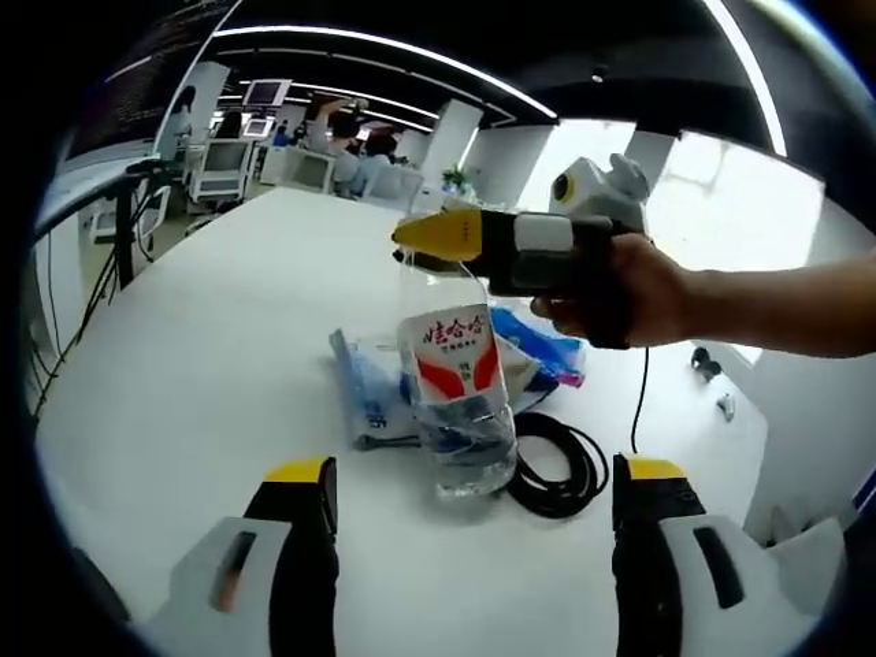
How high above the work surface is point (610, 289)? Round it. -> 15 centimeters
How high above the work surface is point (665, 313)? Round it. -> 16 centimeters
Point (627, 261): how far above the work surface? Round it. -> 18 centimeters
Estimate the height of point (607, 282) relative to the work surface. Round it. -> 16 centimeters
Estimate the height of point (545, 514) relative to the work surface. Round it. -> 0 centimeters
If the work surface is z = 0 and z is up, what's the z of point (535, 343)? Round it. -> 4 centimeters
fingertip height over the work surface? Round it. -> 7 centimeters
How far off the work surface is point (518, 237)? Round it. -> 16 centimeters
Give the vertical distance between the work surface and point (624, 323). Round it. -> 14 centimeters
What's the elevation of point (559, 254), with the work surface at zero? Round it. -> 16 centimeters
